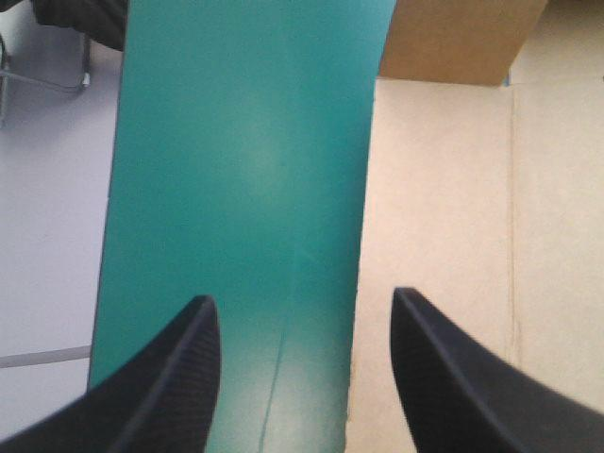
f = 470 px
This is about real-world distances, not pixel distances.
> The spot at pixel (x=364, y=194) is how far from the spot at pixel (x=375, y=299)? Reply in plain English.
distance from the spot at pixel (x=375, y=299) to the spot at pixel (x=364, y=194) is roughly 90 millimeters
> Between the spot at pixel (x=123, y=352) and the spot at pixel (x=556, y=321), how far is it? Reply in plain English.
The real-world distance between the spot at pixel (x=556, y=321) and the spot at pixel (x=123, y=352) is approximately 333 millimeters.
> depth from camera for the spot at pixel (x=522, y=276)
Reply in plain English.
The camera's distance to the spot at pixel (x=522, y=276) comes out to 317 millimeters.
